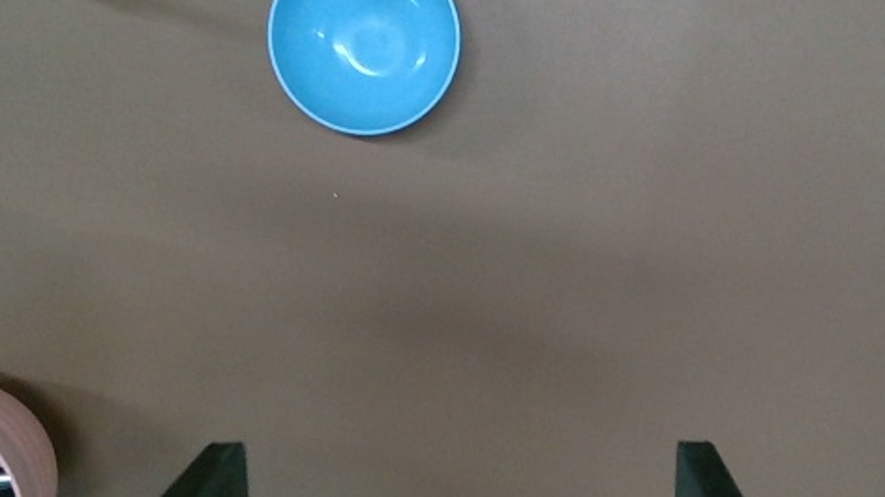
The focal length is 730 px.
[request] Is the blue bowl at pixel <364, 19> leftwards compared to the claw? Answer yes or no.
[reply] yes
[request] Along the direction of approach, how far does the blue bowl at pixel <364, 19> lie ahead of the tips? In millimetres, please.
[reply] 386 millimetres
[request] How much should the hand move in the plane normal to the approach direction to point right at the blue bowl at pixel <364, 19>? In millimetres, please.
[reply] left by 98 millimetres and up by 149 millimetres
